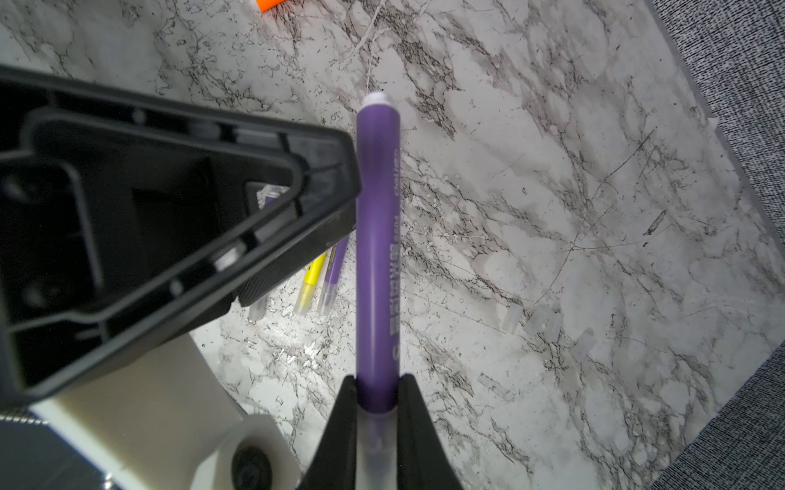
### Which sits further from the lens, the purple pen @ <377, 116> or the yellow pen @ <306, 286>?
the yellow pen

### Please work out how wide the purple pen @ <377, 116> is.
About 14 millimetres across.

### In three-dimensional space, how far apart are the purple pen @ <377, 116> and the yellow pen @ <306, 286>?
That's roughly 248 millimetres.

